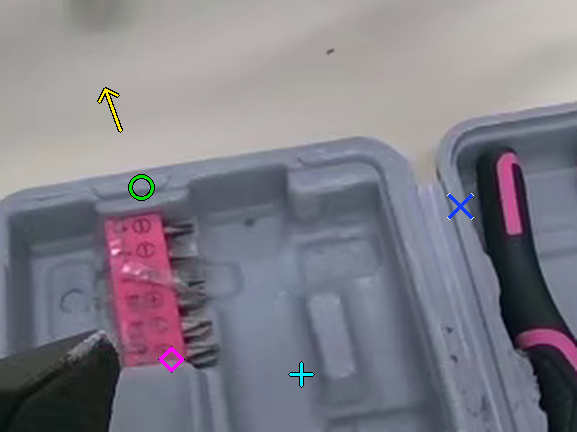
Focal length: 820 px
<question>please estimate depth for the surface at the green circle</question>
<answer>222 millimetres</answer>
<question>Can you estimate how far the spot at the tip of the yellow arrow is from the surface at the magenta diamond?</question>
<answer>108 millimetres</answer>
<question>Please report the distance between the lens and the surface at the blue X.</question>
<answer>218 millimetres</answer>
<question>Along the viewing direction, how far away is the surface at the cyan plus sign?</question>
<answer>208 millimetres</answer>
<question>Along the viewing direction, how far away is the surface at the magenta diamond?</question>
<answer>200 millimetres</answer>
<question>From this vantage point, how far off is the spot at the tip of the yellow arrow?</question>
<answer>273 millimetres</answer>
